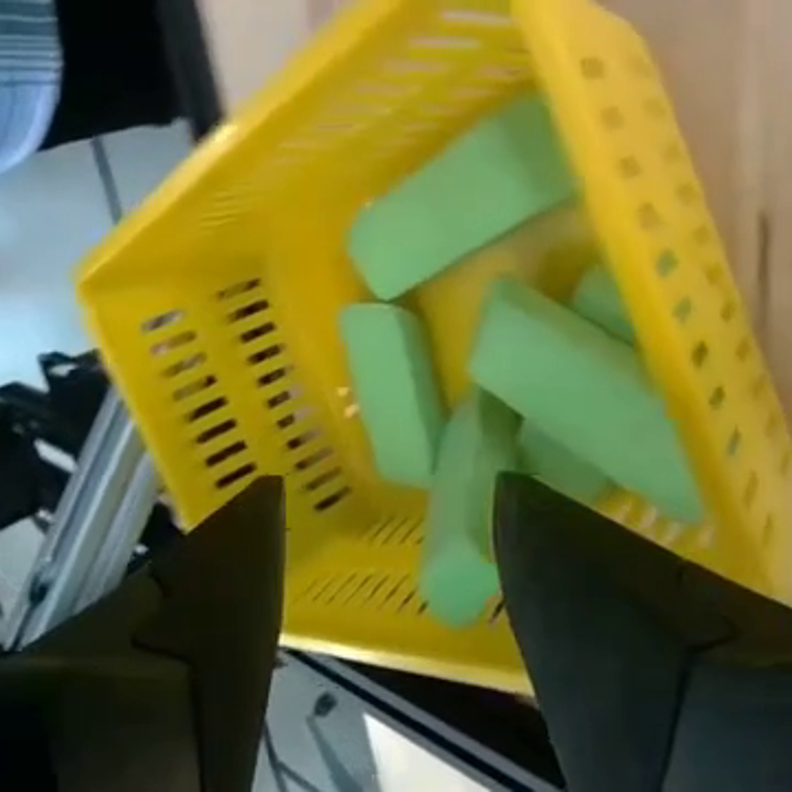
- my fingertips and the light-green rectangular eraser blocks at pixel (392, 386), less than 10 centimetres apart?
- Yes
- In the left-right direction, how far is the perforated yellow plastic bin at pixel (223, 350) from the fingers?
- 44 millimetres left
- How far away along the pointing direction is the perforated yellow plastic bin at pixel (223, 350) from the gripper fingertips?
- About 106 millimetres
